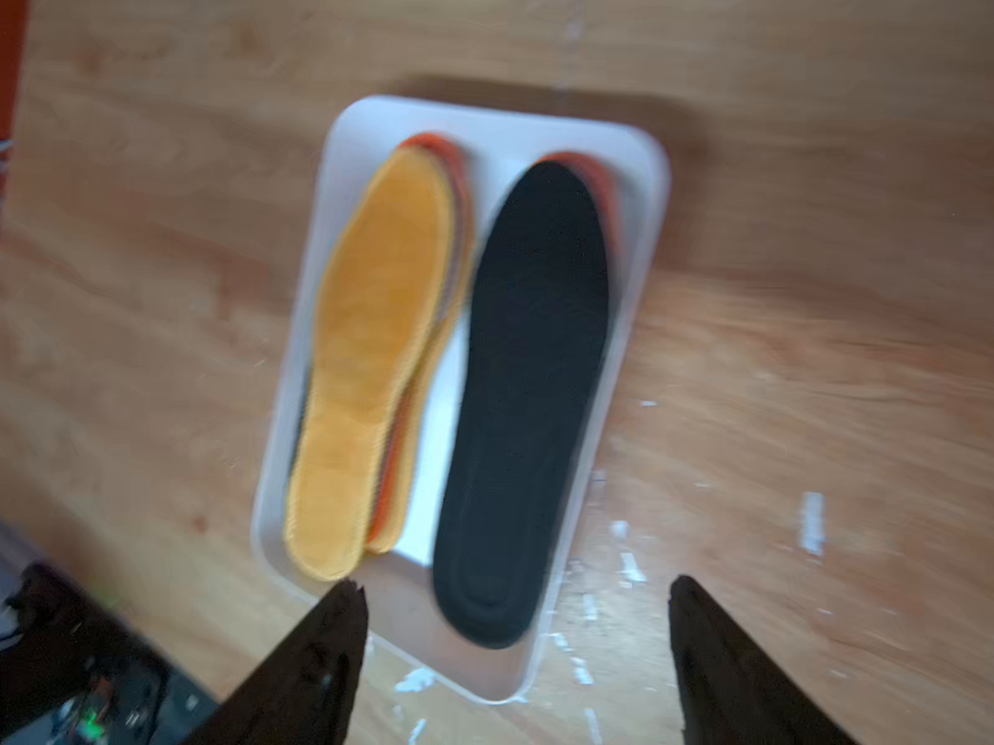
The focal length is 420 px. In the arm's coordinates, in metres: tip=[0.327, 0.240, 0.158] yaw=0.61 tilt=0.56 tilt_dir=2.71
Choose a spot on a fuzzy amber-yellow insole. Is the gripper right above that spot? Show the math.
Fuzzy amber-yellow insole: at (388, 267)
Spot straight below the gripper: (595, 463)
Error right in the picture ≈ -0.112 m
Error up in the picture ≈ 0.103 m
Picture right, in the arm's axes = (cos(yaw), sin(yaw)) = (cos(0.61), sin(0.61)) = (0.820, 0.573)
Picture up, in the arm's axes = (-sin(yaw), cos(yaw)) = (-0.573, 0.820)
Move = error right · picture right + error up · picture up = -0.112 · (0.820, 0.573) + 0.103 · (-0.573, 0.820) = (-0.151, 0.020) m
Goal = tip + move = (0.327, 0.240) + (-0.151, 0.020) = (0.176, 0.260) m
Length of the move = √((-0.151)² + 0.020²) = 0.152 m
Lined up (within 0.02 m)? 0.152 ≥ 0.02, so no
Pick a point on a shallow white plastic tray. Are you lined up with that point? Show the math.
Shallow white plastic tray: at (504, 141)
Spot straight below the gripper: (595, 463)
Error right in the picture ≈ -0.047 m
Error up in the picture ≈ 0.166 m
Picture right, in the arm's axes = (cos(yaw), sin(yaw)) = (cos(0.61), sin(0.61)) = (0.820, 0.573)
Picture up, in the arm's axes = (-sin(yaw), cos(yaw)) = (-0.573, 0.820)
Move = error right · picture right + error up · picture up = -0.047 · (0.820, 0.573) + 0.166 · (-0.573, 0.820) = (-0.134, 0.109) m
Goal = tip + move = (0.327, 0.240) + (-0.134, 0.109) = (0.193, 0.349) m
Length of the move = √((-0.134)² + 0.109²) = 0.173 m
Lined up (within 0.02 m)? 0.173 ≥ 0.02, so no
